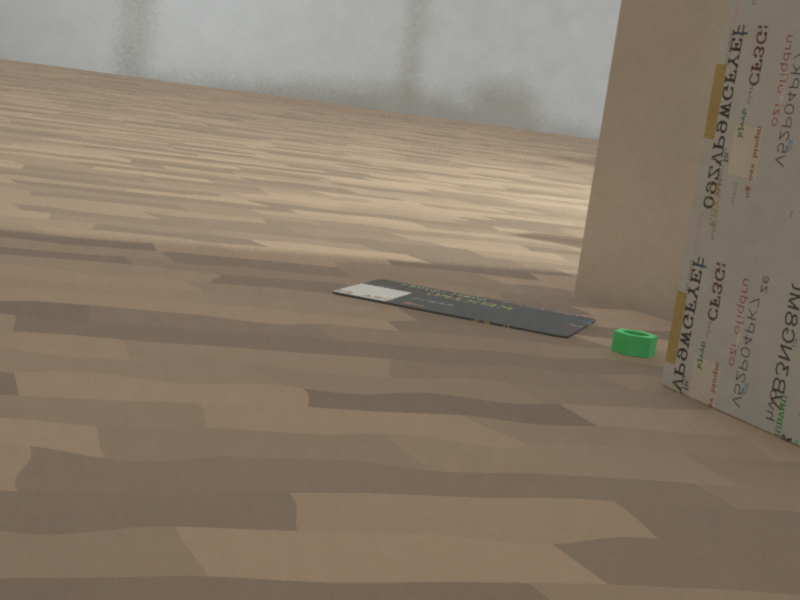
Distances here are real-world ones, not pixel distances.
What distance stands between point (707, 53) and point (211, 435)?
322 mm

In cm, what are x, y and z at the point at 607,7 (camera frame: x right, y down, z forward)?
(54.2, -76.4, 376.6)

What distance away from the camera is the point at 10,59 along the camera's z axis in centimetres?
330.0

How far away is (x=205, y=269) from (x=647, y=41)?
0.199m

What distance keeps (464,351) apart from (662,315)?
0.515 feet

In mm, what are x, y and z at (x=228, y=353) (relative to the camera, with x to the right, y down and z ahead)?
(-45, 14, 382)

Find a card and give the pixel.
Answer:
(468, 307)

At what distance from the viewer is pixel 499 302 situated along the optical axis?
1.777ft

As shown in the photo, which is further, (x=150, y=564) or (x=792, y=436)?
(x=792, y=436)

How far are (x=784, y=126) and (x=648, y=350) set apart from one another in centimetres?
11.0

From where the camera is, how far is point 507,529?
0.262 meters

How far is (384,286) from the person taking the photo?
540mm

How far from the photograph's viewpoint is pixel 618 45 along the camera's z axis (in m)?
0.586

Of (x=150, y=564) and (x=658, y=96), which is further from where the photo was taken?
(x=658, y=96)

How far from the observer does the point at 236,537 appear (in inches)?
9.30

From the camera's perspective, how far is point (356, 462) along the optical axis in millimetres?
292

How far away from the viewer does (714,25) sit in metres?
0.549

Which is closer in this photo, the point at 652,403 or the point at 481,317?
the point at 652,403
